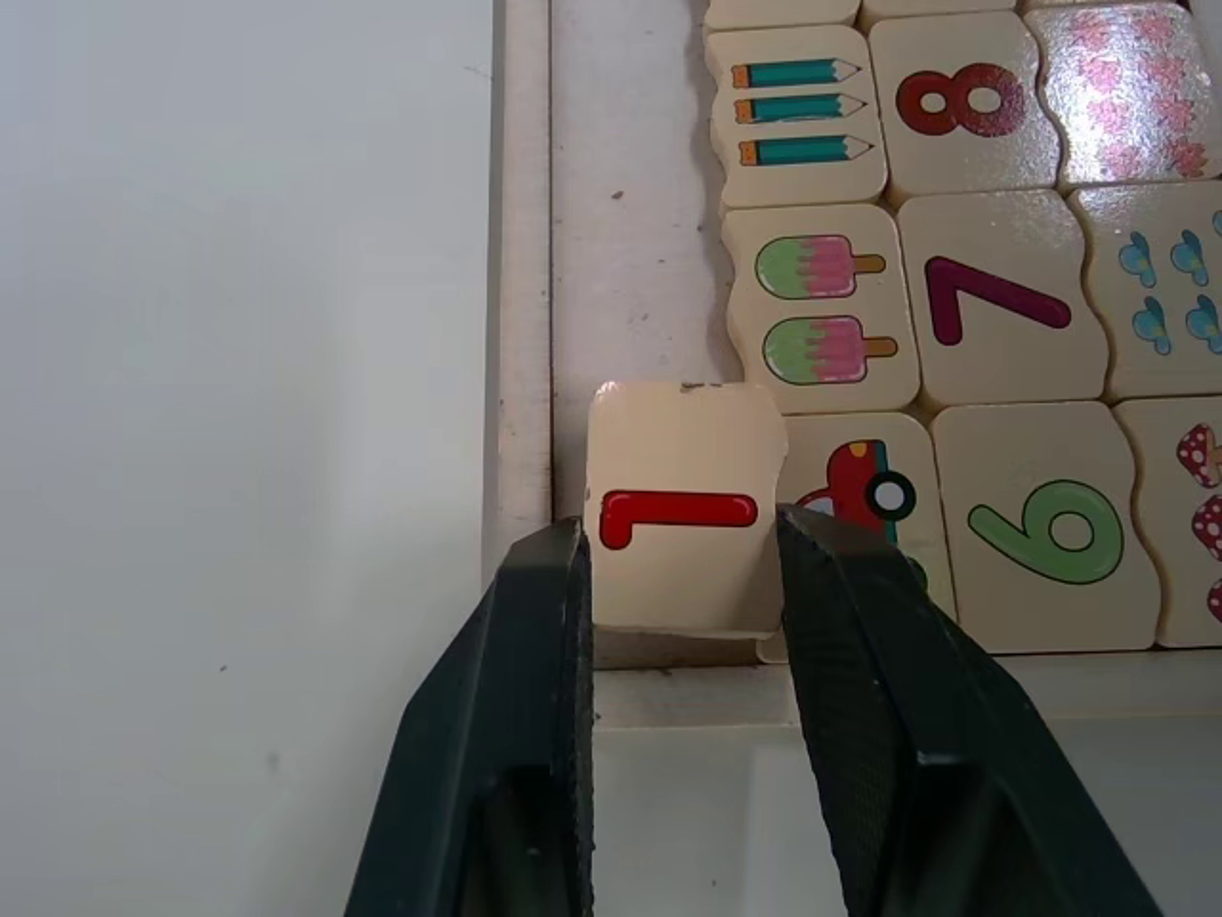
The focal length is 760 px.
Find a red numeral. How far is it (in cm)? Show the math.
Pixel: (625, 507)
Endpoints: (600, 520), (755, 520)
Span in pixels = 755 - 600 = 155 px
Actual span: about 2.0 cm
Depth = focal length * actual span / span in pixels = 760 * 2.0 / 155 = 9.8 cm
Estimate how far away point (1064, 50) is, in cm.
12.6
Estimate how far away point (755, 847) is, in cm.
10.5
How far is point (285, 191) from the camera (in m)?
0.135
